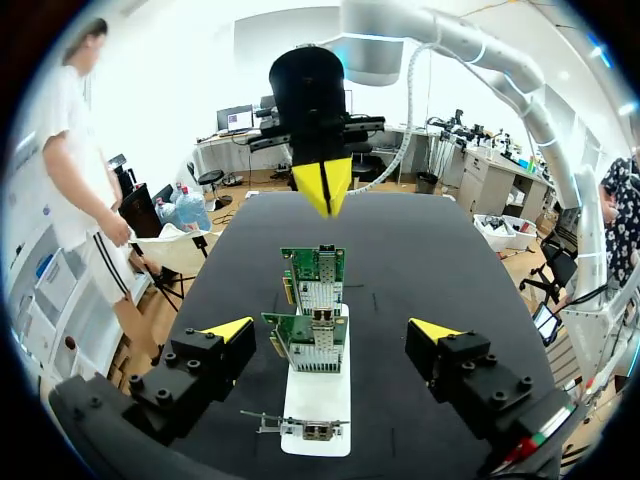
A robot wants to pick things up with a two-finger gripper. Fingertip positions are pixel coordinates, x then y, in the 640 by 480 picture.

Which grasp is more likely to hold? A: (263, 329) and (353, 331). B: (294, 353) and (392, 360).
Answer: A

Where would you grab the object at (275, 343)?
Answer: [[258, 336], [357, 327]]

